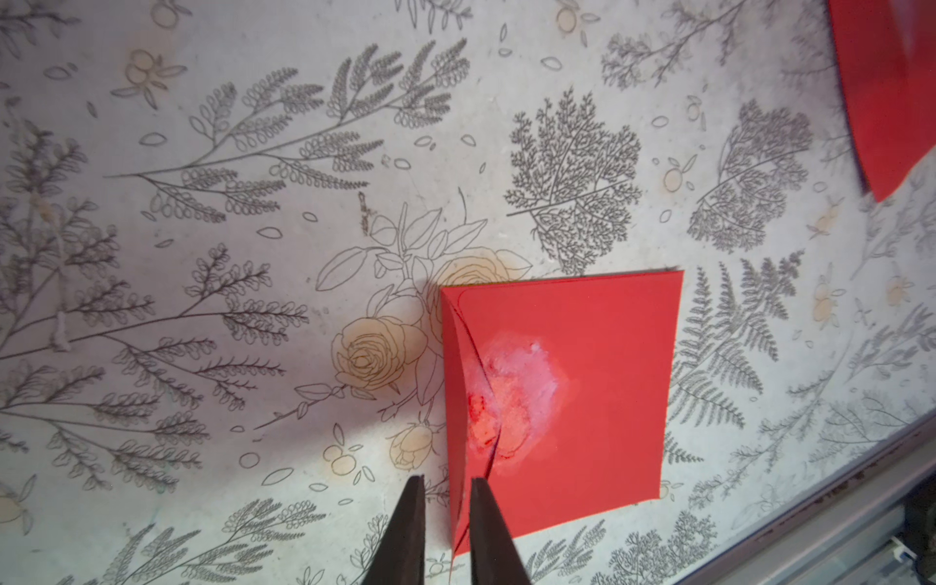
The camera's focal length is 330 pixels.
Distance and direction, both horizontal and vertical, from the gripper's aim to the red envelope @ x=557, y=350? [inches] Answer in a sentence. Move 1.6 in right and 0.4 in up to align with the red envelope @ x=557, y=350.
How far forward must the end effector still travel before its fingertips draw even with the red envelope @ x=557, y=350? [inches] Tell me briefly. About 1.9 in.
